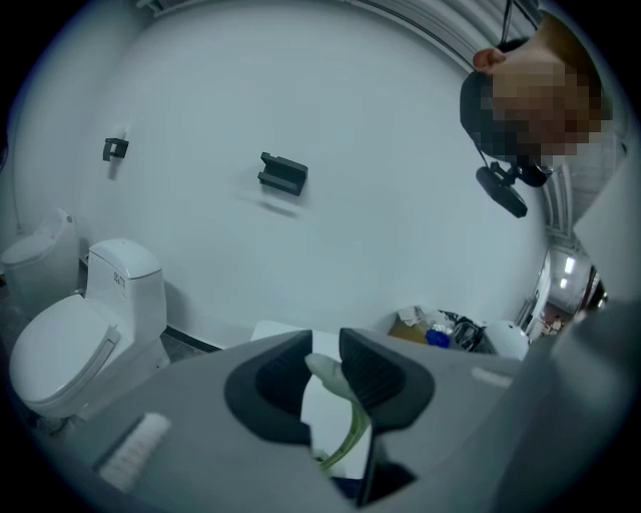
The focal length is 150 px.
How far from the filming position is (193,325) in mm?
691

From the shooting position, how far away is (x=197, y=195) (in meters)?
0.534

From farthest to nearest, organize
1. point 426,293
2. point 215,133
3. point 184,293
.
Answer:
point 426,293 > point 184,293 > point 215,133

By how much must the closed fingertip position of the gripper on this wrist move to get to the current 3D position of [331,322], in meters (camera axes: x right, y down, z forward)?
(0.034, 0.299, 0.647)

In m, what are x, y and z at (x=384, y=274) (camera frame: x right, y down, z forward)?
(0.303, 0.092, 0.713)

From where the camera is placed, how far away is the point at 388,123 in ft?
1.732

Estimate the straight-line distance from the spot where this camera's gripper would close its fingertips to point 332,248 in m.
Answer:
0.553

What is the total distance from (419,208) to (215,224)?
94.9 cm

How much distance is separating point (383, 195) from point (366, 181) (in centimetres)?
9.9

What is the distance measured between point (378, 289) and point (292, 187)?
610mm

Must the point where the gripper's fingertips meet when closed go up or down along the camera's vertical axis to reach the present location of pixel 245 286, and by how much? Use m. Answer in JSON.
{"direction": "down", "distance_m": 0.092}

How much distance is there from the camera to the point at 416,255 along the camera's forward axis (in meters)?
0.706

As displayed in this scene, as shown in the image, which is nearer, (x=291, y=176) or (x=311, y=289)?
(x=291, y=176)

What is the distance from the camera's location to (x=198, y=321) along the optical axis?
687mm

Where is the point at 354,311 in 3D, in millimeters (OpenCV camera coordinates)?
(162, 291, 752)

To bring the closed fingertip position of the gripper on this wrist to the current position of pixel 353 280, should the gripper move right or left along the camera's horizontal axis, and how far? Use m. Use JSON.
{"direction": "right", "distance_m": 0.135}

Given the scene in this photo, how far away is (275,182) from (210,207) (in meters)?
0.335

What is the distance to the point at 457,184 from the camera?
62.6cm

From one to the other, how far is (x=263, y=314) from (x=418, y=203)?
94.0 centimetres

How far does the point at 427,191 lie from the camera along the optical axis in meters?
0.626

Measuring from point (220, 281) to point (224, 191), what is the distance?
16.31 inches

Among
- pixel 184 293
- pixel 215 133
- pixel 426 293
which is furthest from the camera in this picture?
pixel 426 293

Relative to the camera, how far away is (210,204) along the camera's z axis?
1.817 ft

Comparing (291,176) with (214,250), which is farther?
(214,250)

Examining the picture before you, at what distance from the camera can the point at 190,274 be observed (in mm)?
617

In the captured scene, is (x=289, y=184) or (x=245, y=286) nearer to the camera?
(x=289, y=184)

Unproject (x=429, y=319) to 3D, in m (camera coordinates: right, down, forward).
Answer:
(0.583, 0.350, 0.692)
